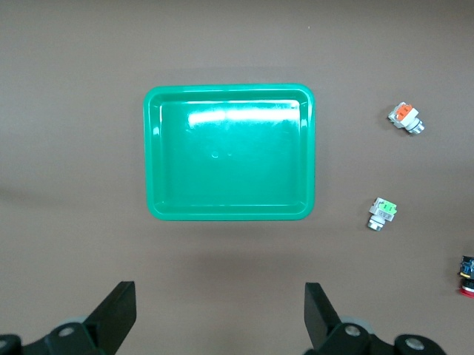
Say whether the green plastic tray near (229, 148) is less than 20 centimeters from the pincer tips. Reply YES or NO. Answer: NO
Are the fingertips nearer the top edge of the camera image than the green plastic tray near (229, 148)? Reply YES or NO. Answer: NO
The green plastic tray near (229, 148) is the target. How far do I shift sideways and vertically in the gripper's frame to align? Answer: 0.9 centimeters to the left, then 9.1 centimeters up
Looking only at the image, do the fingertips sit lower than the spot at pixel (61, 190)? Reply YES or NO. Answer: YES
